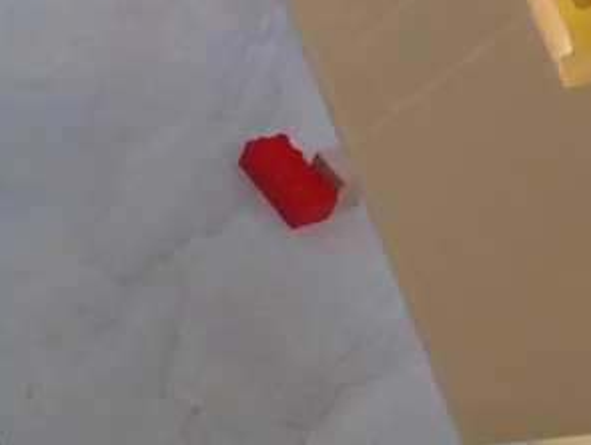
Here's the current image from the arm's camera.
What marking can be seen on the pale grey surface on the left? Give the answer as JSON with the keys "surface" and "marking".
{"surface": "pale grey", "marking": "faint darker veins, like marble"}
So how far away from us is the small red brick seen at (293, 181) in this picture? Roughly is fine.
The small red brick seen at (293, 181) sits 49 centimeters from the camera.
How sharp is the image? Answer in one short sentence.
The image is rather soft and slightly blurry.
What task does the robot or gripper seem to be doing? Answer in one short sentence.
It seems to be approaching a toy brick, perhaps to pick it up.
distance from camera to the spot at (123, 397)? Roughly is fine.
The z-distance from the camera to the spot at (123, 397) is 37 centimeters.
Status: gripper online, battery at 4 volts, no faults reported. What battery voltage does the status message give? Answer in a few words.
4 volts
